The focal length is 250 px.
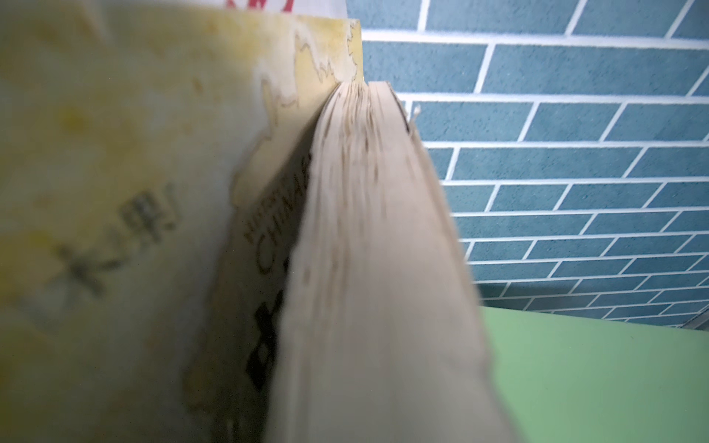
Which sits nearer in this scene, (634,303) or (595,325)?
(595,325)

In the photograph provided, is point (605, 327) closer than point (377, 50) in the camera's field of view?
No

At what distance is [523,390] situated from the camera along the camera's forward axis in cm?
21.7

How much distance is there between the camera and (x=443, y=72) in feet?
0.72

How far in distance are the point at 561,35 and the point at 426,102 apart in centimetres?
11.6

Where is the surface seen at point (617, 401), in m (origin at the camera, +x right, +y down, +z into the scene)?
(0.234, 0.128, 0.212)

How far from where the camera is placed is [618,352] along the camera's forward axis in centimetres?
24.7

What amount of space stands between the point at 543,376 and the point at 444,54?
28.3cm

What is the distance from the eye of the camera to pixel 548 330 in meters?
0.26

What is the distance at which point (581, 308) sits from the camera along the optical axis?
1.543 feet

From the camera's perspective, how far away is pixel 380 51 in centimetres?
20.8

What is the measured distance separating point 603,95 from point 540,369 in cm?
25.5

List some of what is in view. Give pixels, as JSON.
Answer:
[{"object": "pale yellow cover", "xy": [115, 153]}]

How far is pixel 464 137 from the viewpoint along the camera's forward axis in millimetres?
258

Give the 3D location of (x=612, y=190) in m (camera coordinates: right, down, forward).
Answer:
(0.336, -0.059, 0.312)

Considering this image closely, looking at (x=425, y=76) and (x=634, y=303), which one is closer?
(x=425, y=76)

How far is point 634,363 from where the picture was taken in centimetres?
23.9

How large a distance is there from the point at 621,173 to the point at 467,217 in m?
0.18
